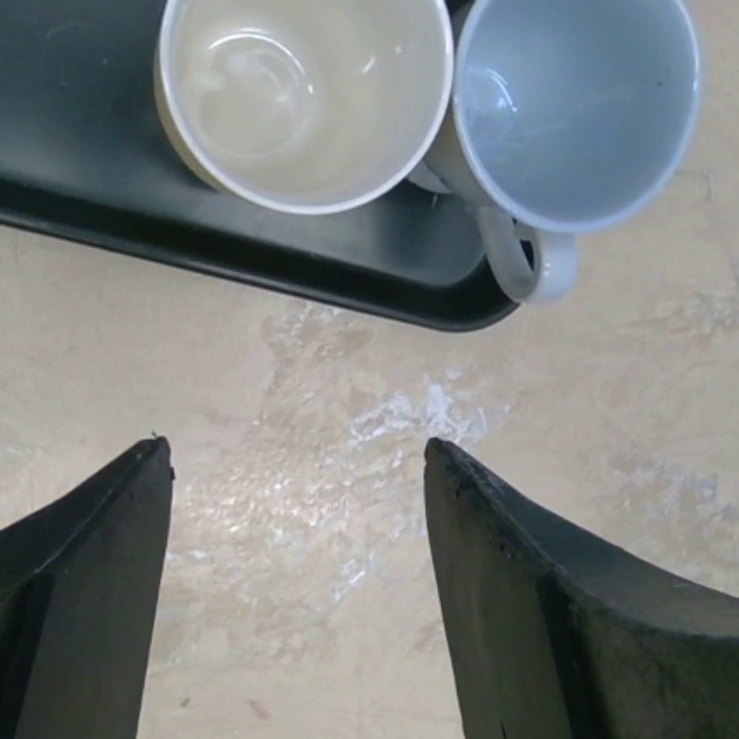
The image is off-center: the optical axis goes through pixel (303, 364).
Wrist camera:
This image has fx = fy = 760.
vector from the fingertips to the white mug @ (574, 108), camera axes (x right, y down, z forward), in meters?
[0.099, -0.118, 0.122]
